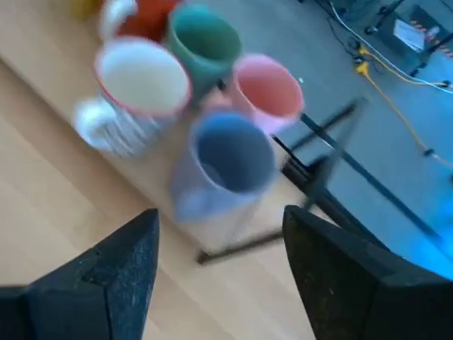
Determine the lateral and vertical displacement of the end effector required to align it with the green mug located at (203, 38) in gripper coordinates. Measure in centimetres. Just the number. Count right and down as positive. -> [-0.1, -7.6]
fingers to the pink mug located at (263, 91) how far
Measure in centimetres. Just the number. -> 29.1
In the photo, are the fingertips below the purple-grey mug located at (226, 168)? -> yes
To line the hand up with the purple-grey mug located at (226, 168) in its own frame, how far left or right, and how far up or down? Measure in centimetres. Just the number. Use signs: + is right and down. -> [2.3, 6.0]
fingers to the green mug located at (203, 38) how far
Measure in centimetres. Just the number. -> 31.8
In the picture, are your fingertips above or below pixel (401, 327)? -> above
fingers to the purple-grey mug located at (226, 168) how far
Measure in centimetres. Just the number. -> 23.0
